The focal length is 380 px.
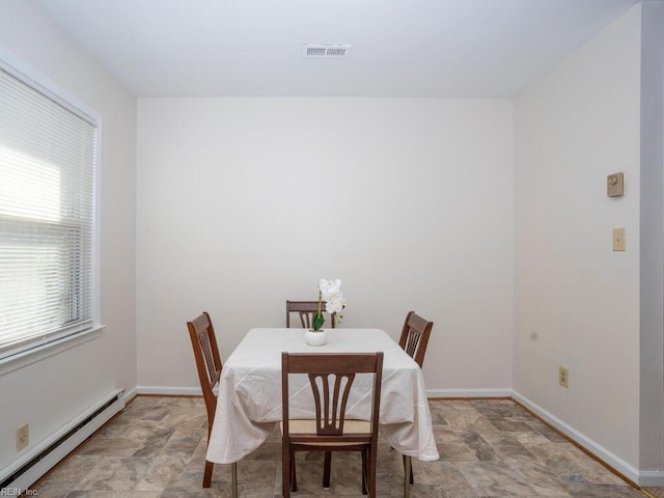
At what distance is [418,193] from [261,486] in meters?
2.50

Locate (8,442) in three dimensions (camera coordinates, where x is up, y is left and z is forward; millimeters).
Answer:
(-975, 1629, 1938)

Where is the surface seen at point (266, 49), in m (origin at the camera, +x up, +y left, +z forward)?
(1.35, 0.44, 2.60)

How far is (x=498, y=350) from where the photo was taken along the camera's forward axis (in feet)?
11.2

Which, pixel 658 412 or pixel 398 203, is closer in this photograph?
pixel 658 412

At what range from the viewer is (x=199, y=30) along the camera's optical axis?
2377 mm

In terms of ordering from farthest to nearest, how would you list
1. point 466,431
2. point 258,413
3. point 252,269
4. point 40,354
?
1. point 252,269
2. point 466,431
3. point 40,354
4. point 258,413

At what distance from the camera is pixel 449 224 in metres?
3.42

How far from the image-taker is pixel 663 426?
2113 millimetres

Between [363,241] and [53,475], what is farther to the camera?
[363,241]

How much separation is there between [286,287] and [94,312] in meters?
1.45

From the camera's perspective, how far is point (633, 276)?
7.07ft

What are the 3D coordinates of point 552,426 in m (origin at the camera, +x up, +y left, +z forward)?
(-1.30, -1.61, 2.81)

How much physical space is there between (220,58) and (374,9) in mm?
1163

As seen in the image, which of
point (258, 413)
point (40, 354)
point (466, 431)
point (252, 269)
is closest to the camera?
point (258, 413)

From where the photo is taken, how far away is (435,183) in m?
3.42

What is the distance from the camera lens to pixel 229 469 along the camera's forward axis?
7.28 ft

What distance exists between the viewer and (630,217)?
7.16 feet

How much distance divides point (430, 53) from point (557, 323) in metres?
2.14

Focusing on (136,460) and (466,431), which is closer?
(136,460)

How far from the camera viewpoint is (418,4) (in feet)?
6.99

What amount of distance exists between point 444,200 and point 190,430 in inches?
107

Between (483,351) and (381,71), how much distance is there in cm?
251
